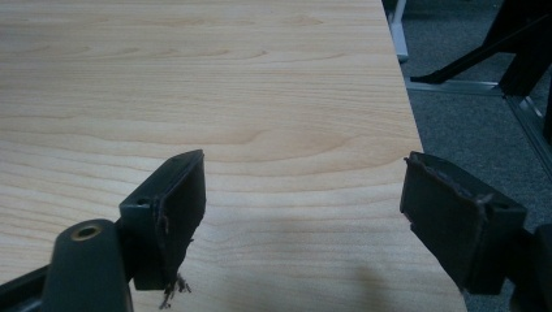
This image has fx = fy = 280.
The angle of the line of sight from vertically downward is 42 degrees.
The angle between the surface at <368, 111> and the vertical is 90 degrees.
